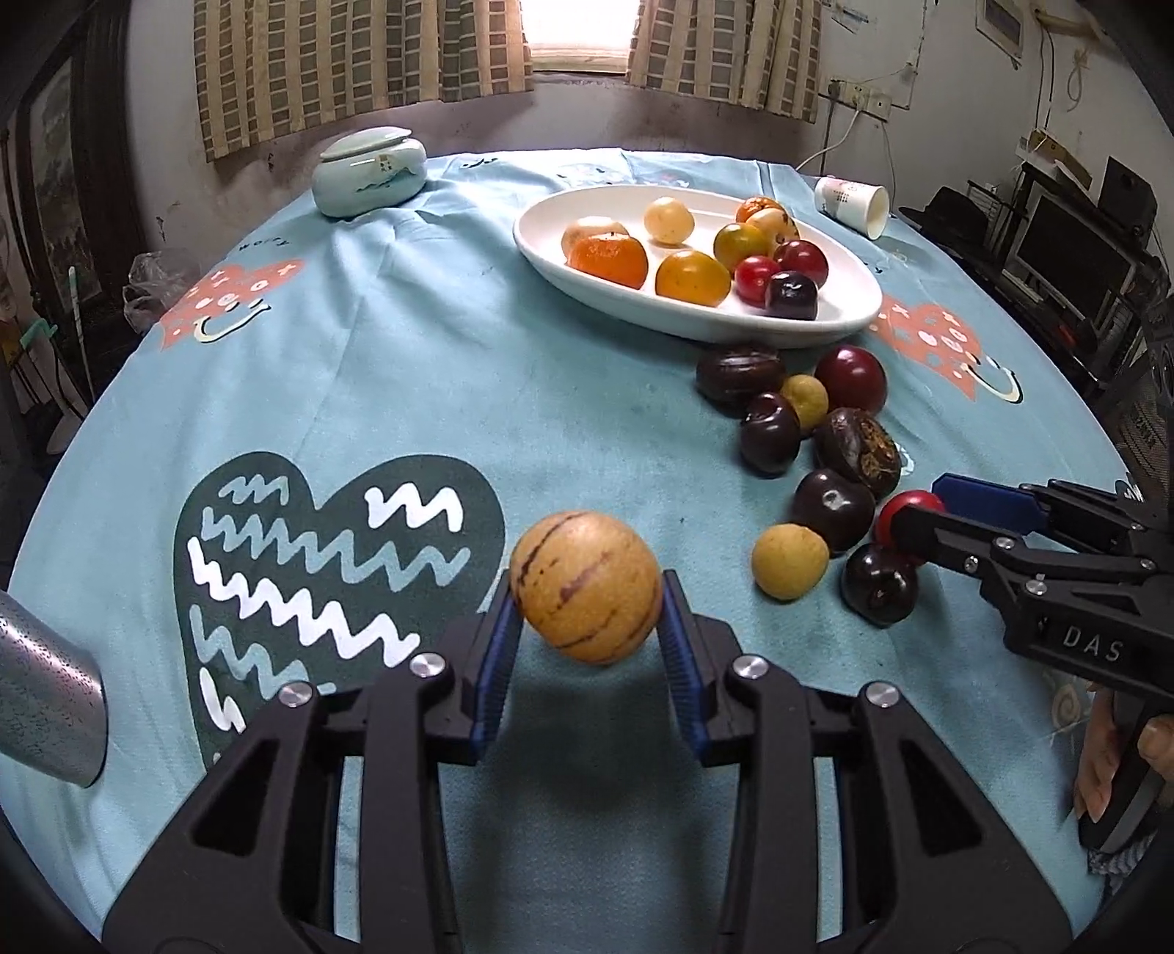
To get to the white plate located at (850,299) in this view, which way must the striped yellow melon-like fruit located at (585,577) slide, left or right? right
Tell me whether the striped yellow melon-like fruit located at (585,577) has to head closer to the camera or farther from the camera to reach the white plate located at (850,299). farther
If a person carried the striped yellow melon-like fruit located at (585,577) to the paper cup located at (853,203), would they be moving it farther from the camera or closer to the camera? farther
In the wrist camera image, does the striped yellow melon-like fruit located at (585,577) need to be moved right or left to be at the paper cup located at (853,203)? right
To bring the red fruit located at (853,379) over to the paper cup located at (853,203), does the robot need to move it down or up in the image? up
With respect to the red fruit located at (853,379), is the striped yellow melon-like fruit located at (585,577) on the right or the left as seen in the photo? left
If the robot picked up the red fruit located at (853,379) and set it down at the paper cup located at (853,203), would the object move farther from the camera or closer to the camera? farther
